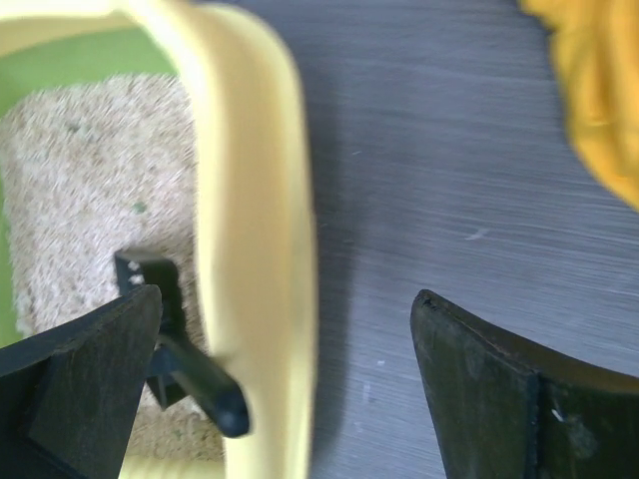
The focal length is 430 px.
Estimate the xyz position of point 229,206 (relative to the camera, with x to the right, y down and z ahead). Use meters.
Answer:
(-0.042, -0.015, 0.197)

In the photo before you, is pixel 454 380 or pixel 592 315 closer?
pixel 454 380

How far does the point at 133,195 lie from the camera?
332 millimetres

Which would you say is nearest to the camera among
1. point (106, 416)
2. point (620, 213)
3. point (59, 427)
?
point (59, 427)

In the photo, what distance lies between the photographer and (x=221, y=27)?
0.214 meters

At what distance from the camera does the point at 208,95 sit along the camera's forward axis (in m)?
0.190

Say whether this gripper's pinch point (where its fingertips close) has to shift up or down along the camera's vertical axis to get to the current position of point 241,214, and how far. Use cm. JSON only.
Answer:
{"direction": "up", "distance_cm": 3.2}

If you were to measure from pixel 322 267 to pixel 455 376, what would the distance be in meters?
0.215

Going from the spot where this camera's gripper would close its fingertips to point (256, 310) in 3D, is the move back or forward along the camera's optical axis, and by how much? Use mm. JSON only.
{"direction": "forward", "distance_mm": 65}

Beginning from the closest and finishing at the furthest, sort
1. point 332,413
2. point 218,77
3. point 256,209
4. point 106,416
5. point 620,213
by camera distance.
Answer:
point 106,416 → point 218,77 → point 256,209 → point 620,213 → point 332,413

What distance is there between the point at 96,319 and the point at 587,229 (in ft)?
0.961

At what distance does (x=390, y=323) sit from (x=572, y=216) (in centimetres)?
13.8

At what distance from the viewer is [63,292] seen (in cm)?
34.6

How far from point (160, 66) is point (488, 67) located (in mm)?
232

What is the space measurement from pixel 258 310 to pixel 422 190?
0.155 metres

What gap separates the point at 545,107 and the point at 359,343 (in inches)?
7.98

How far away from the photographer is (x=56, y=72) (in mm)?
320

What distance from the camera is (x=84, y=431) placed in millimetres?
92

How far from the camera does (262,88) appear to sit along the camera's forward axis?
0.774ft

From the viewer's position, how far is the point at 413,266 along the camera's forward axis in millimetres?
308

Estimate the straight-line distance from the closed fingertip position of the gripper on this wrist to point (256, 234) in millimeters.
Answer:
76

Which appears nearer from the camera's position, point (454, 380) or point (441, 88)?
point (454, 380)

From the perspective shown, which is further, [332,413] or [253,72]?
[332,413]

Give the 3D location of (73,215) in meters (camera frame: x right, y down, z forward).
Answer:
(-0.203, -0.020, 0.342)

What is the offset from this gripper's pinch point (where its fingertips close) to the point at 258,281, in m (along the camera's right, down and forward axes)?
(-0.018, 0.002, 0.069)

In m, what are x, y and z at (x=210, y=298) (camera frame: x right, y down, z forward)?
(-0.049, 0.027, 0.190)

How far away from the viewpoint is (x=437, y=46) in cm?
30.6
